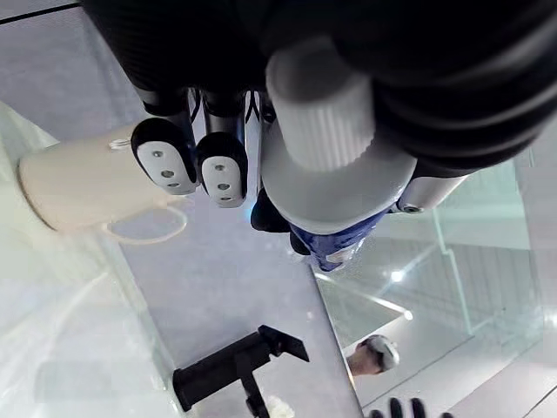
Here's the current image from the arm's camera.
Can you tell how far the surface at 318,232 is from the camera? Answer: 75 mm
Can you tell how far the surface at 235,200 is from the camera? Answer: 127 mm
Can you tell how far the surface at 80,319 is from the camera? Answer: 282 mm
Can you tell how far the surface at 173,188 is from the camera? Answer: 122 mm
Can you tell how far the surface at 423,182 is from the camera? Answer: 86 mm
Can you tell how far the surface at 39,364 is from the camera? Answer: 257 mm
